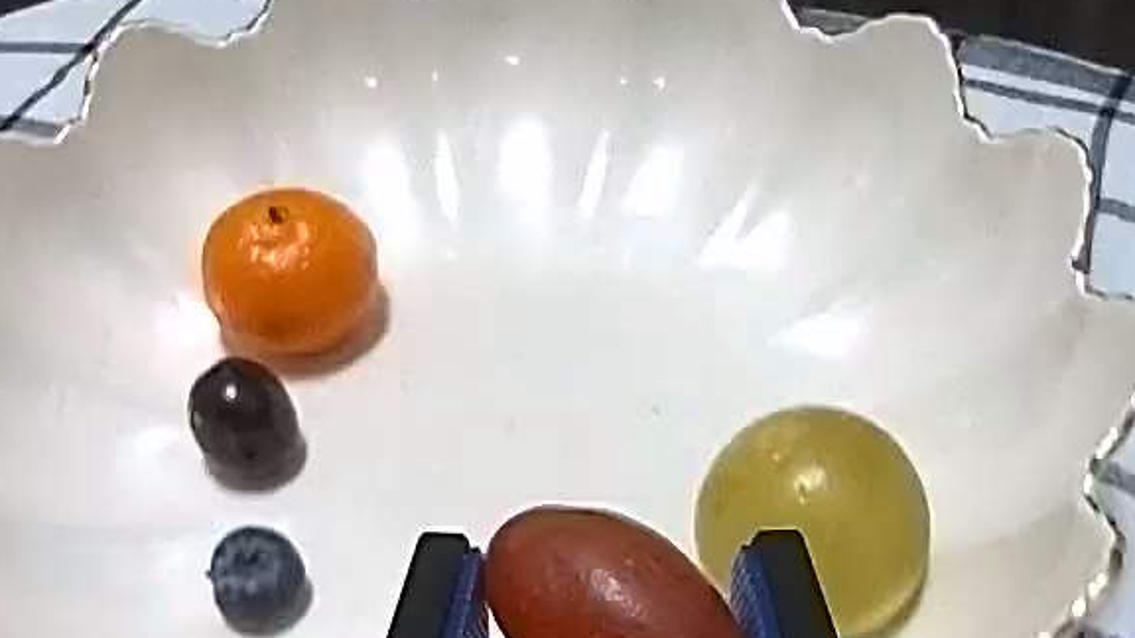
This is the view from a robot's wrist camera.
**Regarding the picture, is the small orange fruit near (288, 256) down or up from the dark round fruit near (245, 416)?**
up

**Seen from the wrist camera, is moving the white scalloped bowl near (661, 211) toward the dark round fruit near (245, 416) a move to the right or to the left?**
left

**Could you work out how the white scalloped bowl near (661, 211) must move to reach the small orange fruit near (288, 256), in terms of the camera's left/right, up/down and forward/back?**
left by 9.4 cm, down by 1.2 cm, back by 5.2 cm

